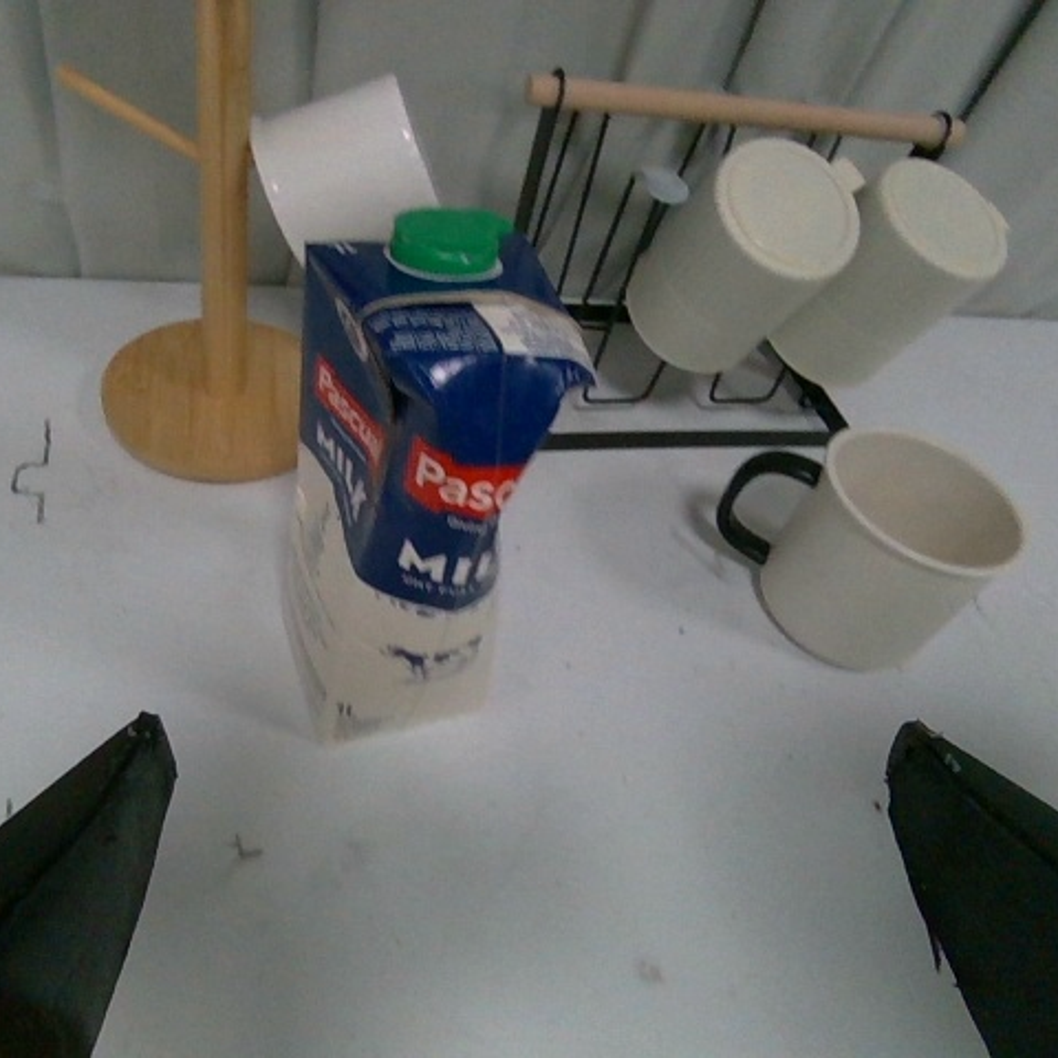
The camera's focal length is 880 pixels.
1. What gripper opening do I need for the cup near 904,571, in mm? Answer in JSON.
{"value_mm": 113}
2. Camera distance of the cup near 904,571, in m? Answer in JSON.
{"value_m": 0.363}
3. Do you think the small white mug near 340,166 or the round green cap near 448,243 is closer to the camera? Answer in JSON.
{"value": "round green cap"}
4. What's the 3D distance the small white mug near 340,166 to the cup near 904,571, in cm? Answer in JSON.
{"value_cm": 28.7}
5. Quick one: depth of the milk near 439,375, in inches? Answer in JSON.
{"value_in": 8.2}
